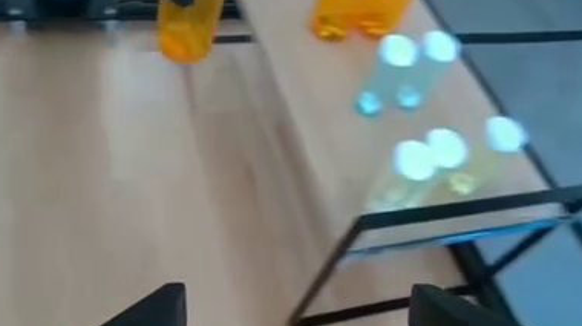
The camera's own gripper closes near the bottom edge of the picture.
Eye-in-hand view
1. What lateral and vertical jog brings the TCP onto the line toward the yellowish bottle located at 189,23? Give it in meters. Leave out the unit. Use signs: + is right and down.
[-0.050, -0.068]
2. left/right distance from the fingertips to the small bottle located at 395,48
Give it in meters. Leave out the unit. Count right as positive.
+0.099
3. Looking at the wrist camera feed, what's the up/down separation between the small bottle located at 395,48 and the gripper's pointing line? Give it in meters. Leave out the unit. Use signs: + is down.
-0.052
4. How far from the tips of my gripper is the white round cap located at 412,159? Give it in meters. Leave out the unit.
0.228
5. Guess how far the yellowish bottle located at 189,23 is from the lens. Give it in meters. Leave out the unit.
0.329
